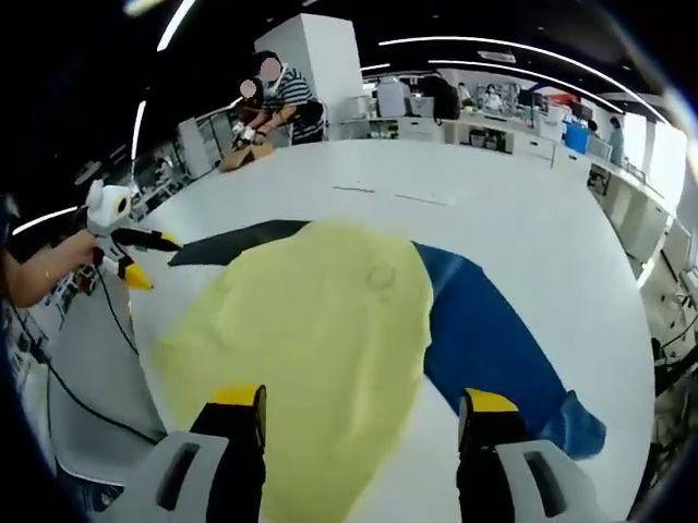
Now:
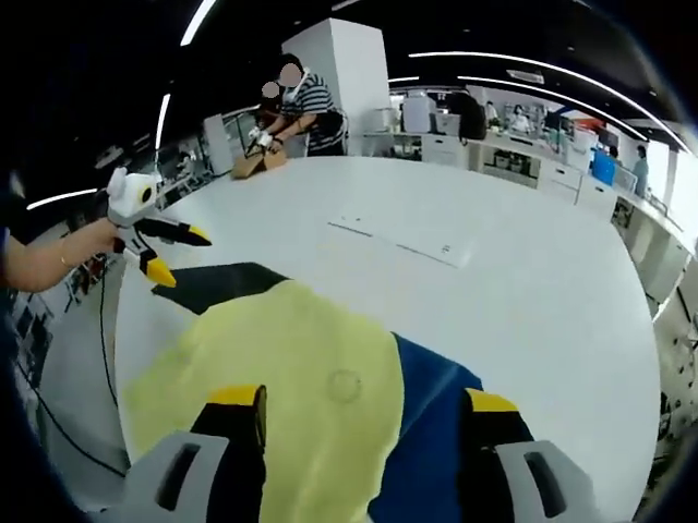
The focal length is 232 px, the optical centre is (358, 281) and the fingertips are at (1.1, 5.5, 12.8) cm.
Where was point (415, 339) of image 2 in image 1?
[427, 244]
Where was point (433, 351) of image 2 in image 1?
[441, 249]
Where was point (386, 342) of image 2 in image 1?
[406, 245]
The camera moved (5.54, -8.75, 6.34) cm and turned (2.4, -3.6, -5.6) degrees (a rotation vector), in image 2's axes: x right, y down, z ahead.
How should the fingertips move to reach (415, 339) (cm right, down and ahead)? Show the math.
Same point in image 1: (427, 244)
Lens distortion: small
Corrected for the turn = (427, 244) rotated by (-2.4, 3.6, 5.6) degrees = (446, 261)
Shift in y = 261 - 339 = -78 px
Pixels from centre = 261 - 281 = -20 px
Depth = (focal length * move down - pixels from centre * move ahead) / shift = (232 * (-8.75) - (-20) * 6.34) / (-78) = (-2030 - (-126.8)) / (-78) = -1903.2 / (-78) = 24.4 cm
Right of the camera ≈ 6.2 cm
Down from the camera ≈ 6.4 cm
Offset = (right, down, depth) - fingertips = (6.2, 6.4, 24.4) - (1.1, 5.5, 12.8) = (5.1, 0.9, 11.6) cm
Would closing now pinch that exact spot? no
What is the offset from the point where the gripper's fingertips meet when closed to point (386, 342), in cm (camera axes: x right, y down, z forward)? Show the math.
Same point in image 1: (406, 245)
Lens distortion: small
Corrected for the turn = (406, 245) rotated by (-2.4, 3.6, 5.6) degrees = (424, 260)
Shift in y = 260 - 342 = -82 px
Pixels from centre = 260 - 281 = -21 px
Depth = (focal length * move down - pixels from centre * move ahead) / shift = (232 * (-8.75) - (-21) * 6.34) / (-82) = (-2030 - (-133.14)) / (-82) = -1896.86 / (-82) = 23.1 cm
Right of the camera ≈ 2.9 cm
Down from the camera ≈ 6.3 cm
Offset = (right, down, depth) - fingertips = (2.9, 6.3, 23.1) - (1.1, 5.5, 12.8) = (1.8, 0.8, 10.3) cm
Would closing now pinch that exact spot? no
